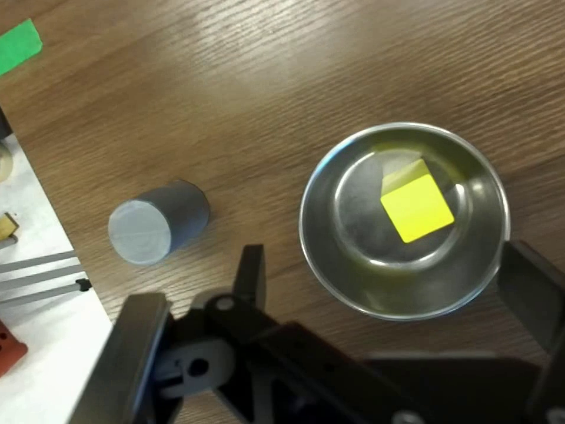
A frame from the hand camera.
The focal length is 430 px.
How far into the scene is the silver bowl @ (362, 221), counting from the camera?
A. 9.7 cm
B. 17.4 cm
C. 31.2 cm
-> C.
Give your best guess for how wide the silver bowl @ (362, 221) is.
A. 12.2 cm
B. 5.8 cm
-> A.
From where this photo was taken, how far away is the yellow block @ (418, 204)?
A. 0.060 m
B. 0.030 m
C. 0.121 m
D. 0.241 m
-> D.
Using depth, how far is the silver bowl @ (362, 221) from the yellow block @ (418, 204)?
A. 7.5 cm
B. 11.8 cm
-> A.
